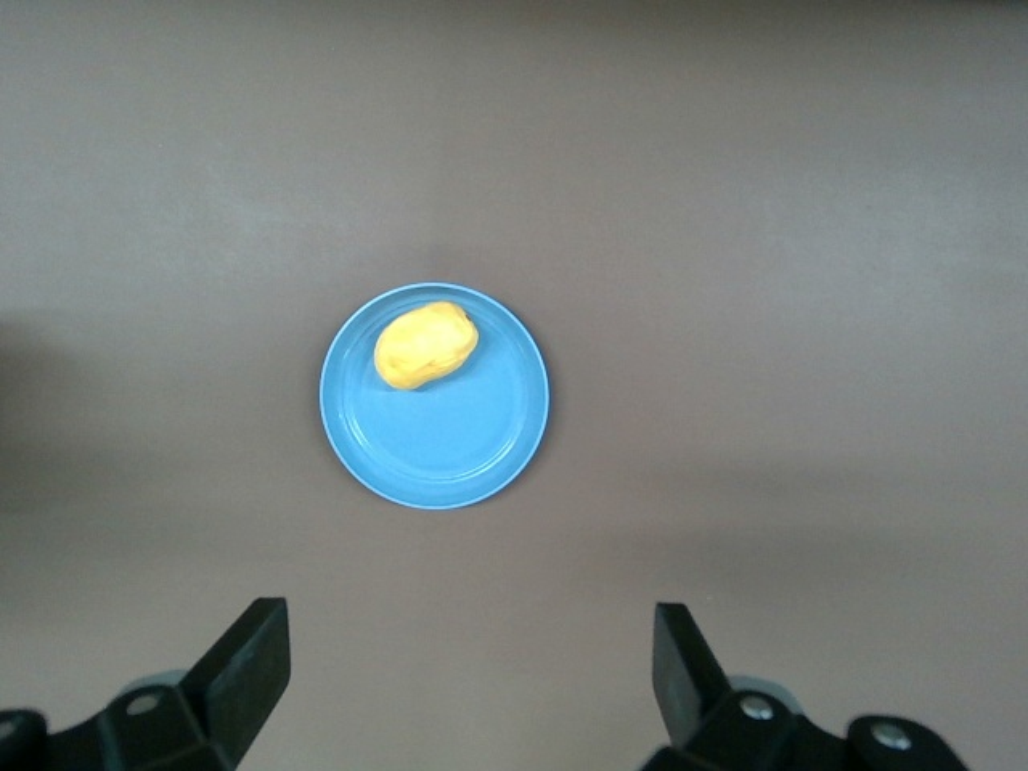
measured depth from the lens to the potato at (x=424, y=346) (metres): 0.510
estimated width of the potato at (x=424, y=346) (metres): 0.061
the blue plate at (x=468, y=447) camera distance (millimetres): 561
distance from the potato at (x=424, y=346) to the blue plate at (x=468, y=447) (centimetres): 10.6
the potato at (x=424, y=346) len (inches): 3.5
